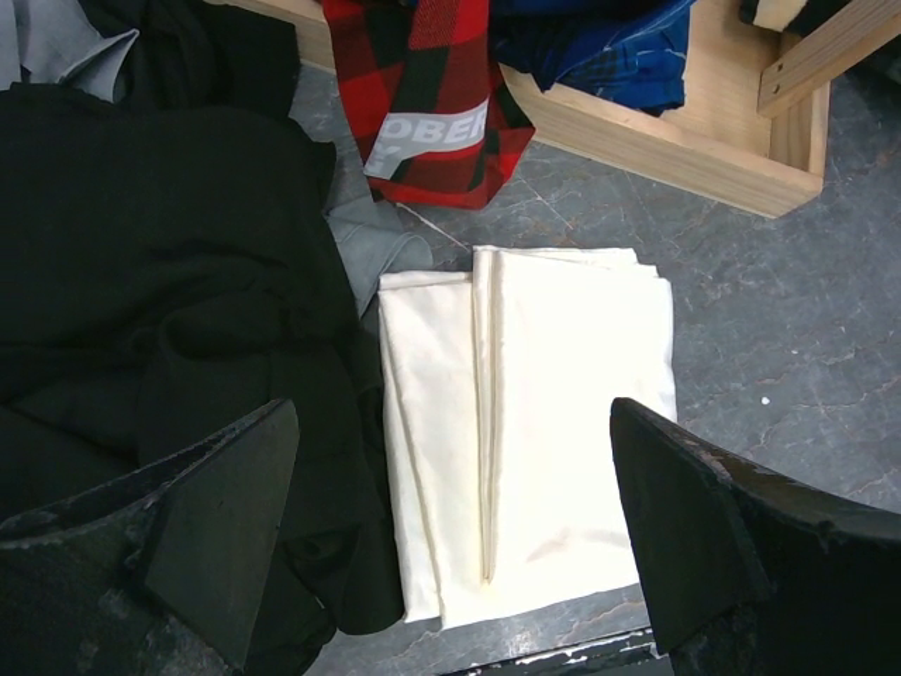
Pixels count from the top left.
Input: Which half of the picture (right or left) would you mask so that the part of the black fabric located at [176, 296] disappears?
Output: left
Input: To get the black fabric located at [176, 296] more centred, should the arm rotate the camera a bit right?
Output: no
